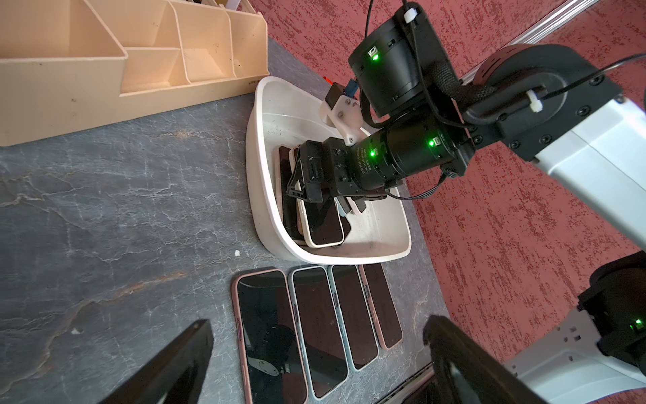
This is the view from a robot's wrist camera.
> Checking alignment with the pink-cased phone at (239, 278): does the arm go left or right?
left
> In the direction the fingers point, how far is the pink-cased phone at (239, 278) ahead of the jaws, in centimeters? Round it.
about 14cm
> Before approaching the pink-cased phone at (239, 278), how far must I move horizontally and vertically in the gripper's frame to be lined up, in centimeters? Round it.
10cm left and 11cm down
